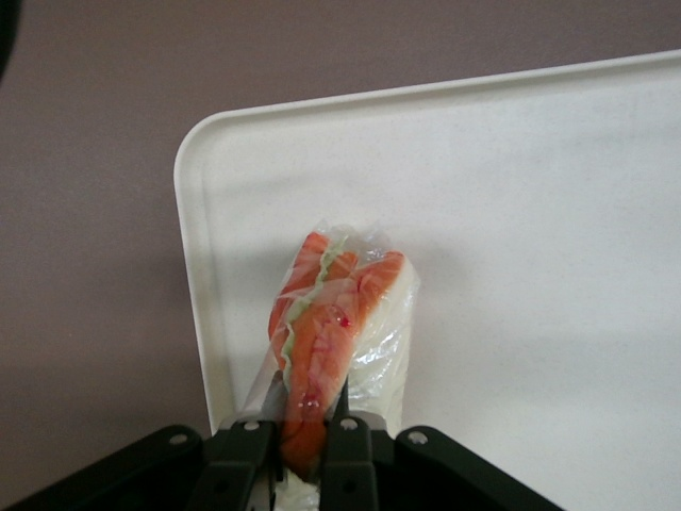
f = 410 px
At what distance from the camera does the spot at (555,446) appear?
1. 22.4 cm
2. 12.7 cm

1.

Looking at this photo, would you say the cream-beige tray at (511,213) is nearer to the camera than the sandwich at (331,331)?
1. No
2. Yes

1.

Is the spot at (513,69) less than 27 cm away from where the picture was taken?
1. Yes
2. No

1.

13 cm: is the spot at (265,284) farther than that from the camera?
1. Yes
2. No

1.

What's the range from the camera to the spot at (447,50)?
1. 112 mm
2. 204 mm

2.

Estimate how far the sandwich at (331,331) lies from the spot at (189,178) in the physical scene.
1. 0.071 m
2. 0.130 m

2.

